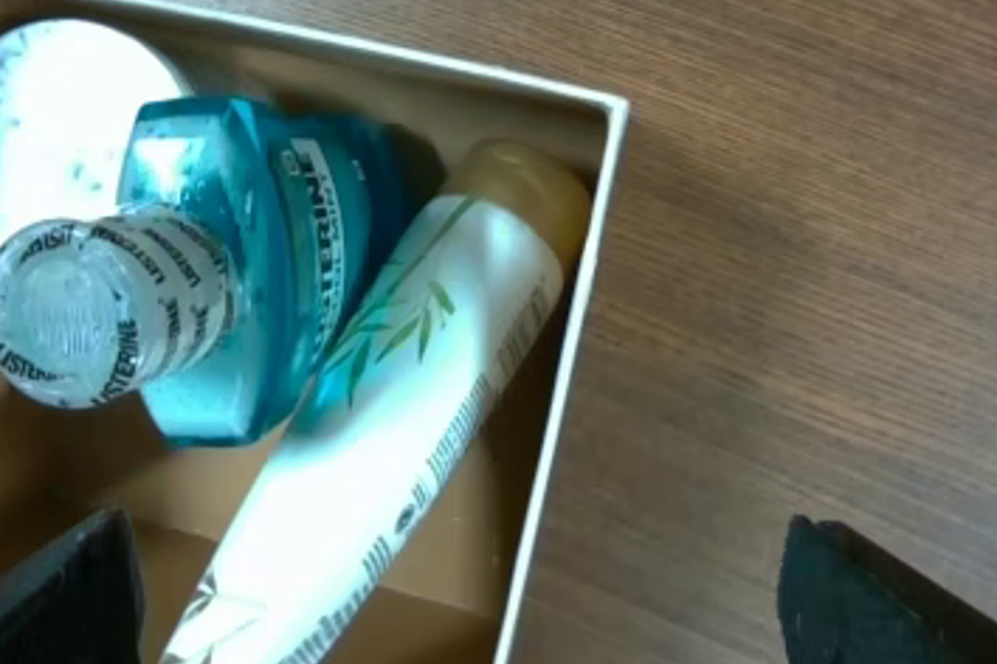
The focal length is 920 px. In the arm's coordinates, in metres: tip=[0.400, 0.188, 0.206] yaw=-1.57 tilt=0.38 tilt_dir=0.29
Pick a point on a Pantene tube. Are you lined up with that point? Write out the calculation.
Pantene tube: pixel (466, 294)
Going straight down, the gripper lands at: (554, 307)
Gap right in the picture ≈ -0.021 m
Gap up in the picture ≈ 0.007 m
Picture right, in the arm's axes = (cos(yaw), sin(yaw)) = (cos(-1.57), sin(-1.57)) = (0.001, -1.000)
Picture up, in the arm's axes = (-sin(yaw), cos(yaw)) = (1.000, 0.001)
Move = gap right × picture right + gap up × picture up = -0.021 × (0.001, -1.000) + 0.007 × (1.000, 0.001) = (0.007, 0.021) m
Target = tip + move = (0.400, 0.188) + (0.007, 0.021) = (0.407, 0.209) m
Distance to move = √(0.007² + 0.021²) = 0.022 m
Lined up (within 0.02 m)? 0.022 ≥ 0.02, so no
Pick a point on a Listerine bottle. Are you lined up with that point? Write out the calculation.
Listerine bottle: pixel (176, 299)
Going straight down, the gripper lands at: (554, 307)
Gap right in the picture ≈ -0.060 m
Gap up in the picture ≈ 0.017 m
Picture right, in the arm's axes = (cos(yaw), sin(yaw)) = (cos(-1.57), sin(-1.57)) = (0.001, -1.000)
Picture up, in the arm's axes = (-sin(yaw), cos(yaw)) = (1.000, 0.001)
Move = gap right × picture right + gap up × picture up = -0.060 × (0.001, -1.000) + 0.017 × (1.000, 0.001) = (0.017, 0.060) m
Target = tip + move = (0.400, 0.188) + (0.017, 0.060) = (0.417, 0.248) m
Distance to move = √(0.017² + 0.060²) = 0.062 m
Lined up (within 0.02 m)? 0.062 ≥ 0.02, so no
